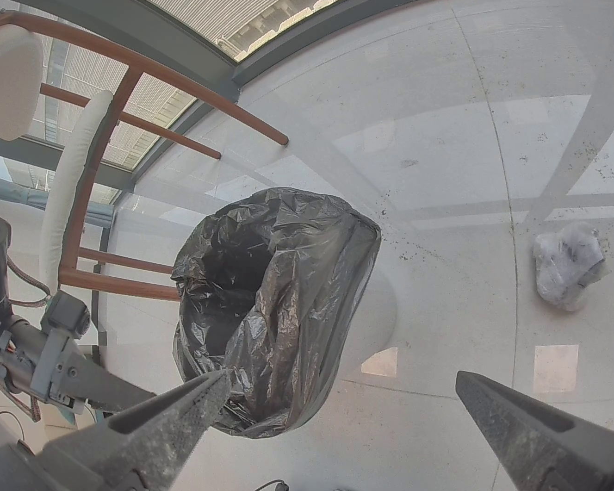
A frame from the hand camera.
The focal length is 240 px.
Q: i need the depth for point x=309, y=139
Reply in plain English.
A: 568 millimetres.
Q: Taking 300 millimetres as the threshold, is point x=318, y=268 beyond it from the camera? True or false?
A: False.
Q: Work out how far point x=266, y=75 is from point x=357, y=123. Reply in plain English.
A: About 539 millimetres.
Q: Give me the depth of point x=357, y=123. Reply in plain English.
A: About 487 millimetres from the camera.
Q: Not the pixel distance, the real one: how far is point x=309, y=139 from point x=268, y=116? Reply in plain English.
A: About 236 millimetres, straight-line.
